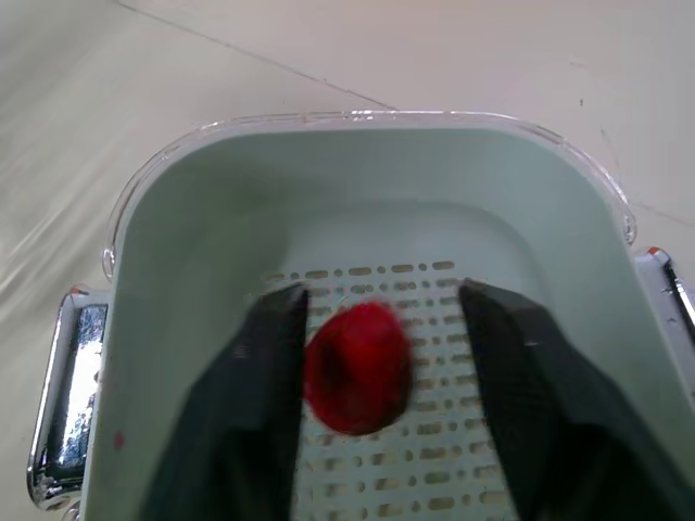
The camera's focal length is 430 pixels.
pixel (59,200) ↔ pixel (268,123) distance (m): 0.13
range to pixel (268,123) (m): 0.13
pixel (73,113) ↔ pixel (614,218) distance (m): 0.25
